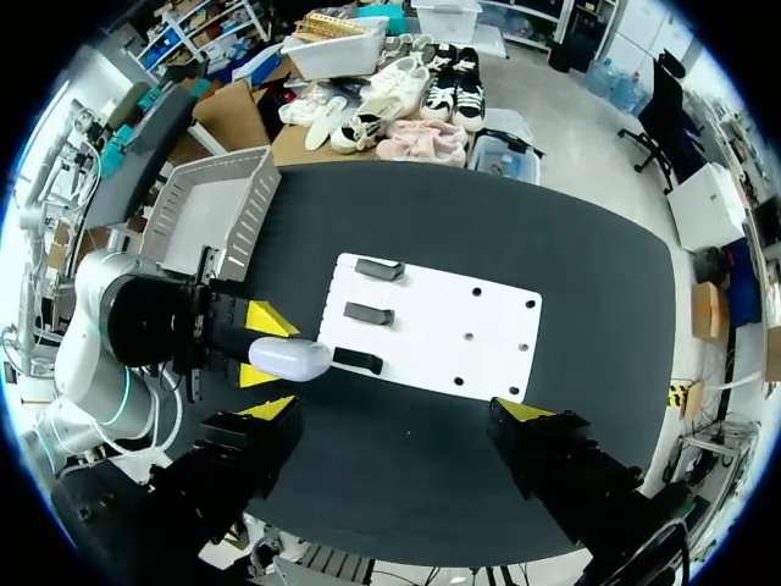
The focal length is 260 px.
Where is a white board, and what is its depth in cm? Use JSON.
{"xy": [459, 338], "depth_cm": 33.1}
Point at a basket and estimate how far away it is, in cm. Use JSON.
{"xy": [212, 204], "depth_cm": 43.1}
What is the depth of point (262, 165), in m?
0.339
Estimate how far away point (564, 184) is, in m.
1.127
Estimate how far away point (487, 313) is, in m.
0.331
